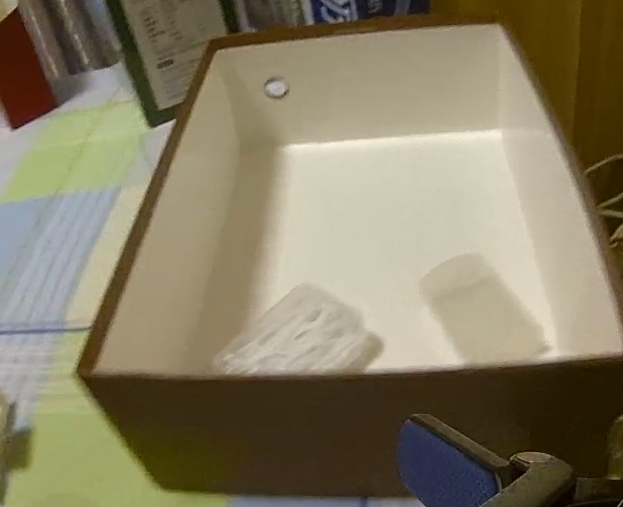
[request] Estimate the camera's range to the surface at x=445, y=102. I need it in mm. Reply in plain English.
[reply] 525 millimeters, roughly.
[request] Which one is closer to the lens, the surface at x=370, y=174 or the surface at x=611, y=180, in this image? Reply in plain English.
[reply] The surface at x=370, y=174, by the look of it.
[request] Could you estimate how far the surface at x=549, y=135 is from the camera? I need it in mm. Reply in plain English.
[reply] Somewhere near 366 millimeters.
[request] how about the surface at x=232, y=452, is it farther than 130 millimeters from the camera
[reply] yes
